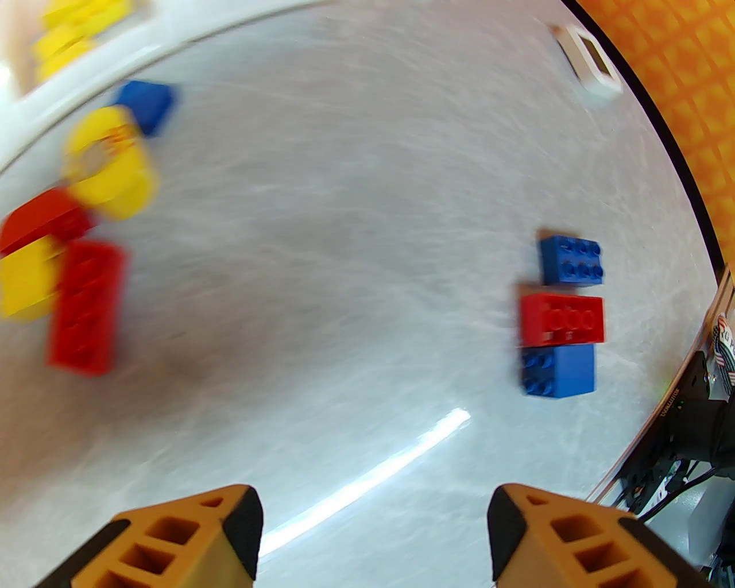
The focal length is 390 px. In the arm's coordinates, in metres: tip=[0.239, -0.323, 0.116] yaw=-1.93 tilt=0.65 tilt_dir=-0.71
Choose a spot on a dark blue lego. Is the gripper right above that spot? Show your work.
Dark blue lego: at (570, 260)
Where the gripper would land: (294, 422)
Gap right in the image ≈ 0.173 m
Gap up in the image ≈ 0.094 m
Image right, in the arm's axes = (cos(yaw), sin(yaw)) = (cos(-1.93), sin(-1.93)) = (-0.352, -0.936)
Image up, in the arm's axes = (-sin(yaw), cos(yaw)) = (0.936, -0.352)
Move = gap right × image right + gap up × image up = 0.173 × (-0.352, -0.936) + 0.094 × (0.936, -0.352) = (0.027, -0.195) m
Goal = tip + move = (0.239, -0.323) + (0.027, -0.195) = (0.266, -0.518) m
Distance to move = √(0.027² + (-0.195)²) = 0.197 m
Lined up (within 0.02 m)? 0.197 ≥ 0.02, so no
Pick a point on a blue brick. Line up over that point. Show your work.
Blue brick: at (557, 372)
Where the gripper would land: (294, 422)
Gap right in the image ≈ 0.144 m
Gap up in the image ≈ 0.022 m
Image right, in the arm's axes = (cos(yaw), sin(yaw)) = (cos(-1.93), sin(-1.93)) = (-0.352, -0.936)
Image up, in the arm's axes = (-sin(yaw), cos(yaw)) = (0.936, -0.352)
Move = gap right × image right + gap up × image up = 0.144 × (-0.352, -0.936) + 0.022 × (0.936, -0.352) = (-0.030, -0.143) m
Goal = tip + move = (0.239, -0.323) + (-0.030, -0.143) = (0.209, -0.466) m
Distance to move = √((-0.030)² + (-0.143)²) = 0.146 m
Lined up to begin with (within 0.02 m)? 0.146 ≥ 0.02, so no
